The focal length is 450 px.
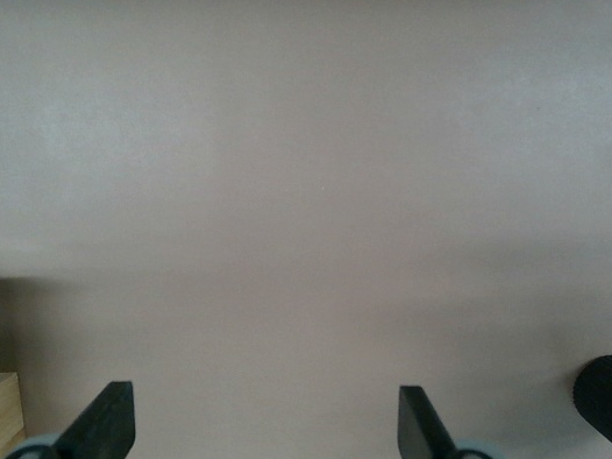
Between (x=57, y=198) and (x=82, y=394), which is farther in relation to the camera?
(x=82, y=394)

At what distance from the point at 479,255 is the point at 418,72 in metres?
0.23

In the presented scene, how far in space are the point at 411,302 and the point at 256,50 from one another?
13.87 inches

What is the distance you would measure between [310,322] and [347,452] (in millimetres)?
186

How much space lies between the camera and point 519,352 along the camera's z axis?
569 millimetres

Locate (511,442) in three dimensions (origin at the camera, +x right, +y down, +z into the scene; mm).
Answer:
(269, 278, 587)

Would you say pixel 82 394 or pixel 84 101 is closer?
pixel 84 101

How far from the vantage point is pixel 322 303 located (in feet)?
1.84

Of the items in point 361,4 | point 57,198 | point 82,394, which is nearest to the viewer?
point 361,4

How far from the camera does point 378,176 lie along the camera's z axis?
537 mm

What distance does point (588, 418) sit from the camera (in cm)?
54.9

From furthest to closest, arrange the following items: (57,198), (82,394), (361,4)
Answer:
(82,394) → (57,198) → (361,4)

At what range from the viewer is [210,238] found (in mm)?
548

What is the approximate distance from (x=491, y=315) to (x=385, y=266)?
0.15 m

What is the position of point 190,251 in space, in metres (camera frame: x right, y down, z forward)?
(-0.142, 0.026, 0.550)

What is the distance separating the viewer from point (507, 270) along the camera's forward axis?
0.55m

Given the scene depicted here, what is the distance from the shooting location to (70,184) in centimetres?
53.8

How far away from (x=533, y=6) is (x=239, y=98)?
0.35 metres

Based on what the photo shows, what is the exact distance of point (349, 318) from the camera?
0.56 meters

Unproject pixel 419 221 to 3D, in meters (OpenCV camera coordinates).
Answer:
(0.137, -0.009, 0.545)

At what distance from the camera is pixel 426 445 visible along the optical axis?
4.52 inches

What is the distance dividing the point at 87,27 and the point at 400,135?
38.3 centimetres
